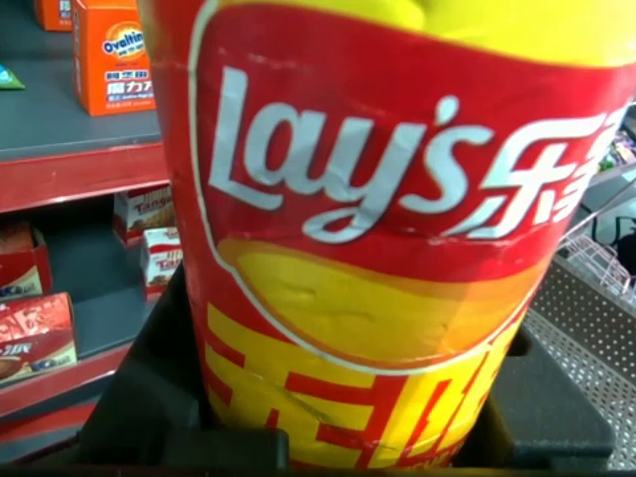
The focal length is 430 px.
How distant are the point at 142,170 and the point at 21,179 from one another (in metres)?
0.095

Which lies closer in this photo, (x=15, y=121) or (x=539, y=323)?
(x=15, y=121)

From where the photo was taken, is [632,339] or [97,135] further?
[632,339]

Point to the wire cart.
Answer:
[598, 260]

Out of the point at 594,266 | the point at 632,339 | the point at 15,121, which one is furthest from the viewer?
the point at 594,266

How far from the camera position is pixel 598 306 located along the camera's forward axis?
565 mm

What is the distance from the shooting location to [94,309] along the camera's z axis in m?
0.668

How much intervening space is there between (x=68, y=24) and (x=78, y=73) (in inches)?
4.58

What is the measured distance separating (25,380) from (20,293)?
0.131 metres

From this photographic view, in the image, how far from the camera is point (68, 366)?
0.606 metres

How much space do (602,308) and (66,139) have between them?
620 millimetres

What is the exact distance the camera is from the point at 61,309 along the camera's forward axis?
0.546 meters

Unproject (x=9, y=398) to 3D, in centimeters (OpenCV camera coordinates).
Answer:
(-42.2, 21.9, 57.1)

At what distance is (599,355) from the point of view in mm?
584

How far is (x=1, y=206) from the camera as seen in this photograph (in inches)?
12.74

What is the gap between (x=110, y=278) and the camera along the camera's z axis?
2.332 ft

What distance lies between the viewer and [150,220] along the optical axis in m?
0.737

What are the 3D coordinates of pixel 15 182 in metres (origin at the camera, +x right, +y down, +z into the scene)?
(-0.235, -0.044, 0.323)
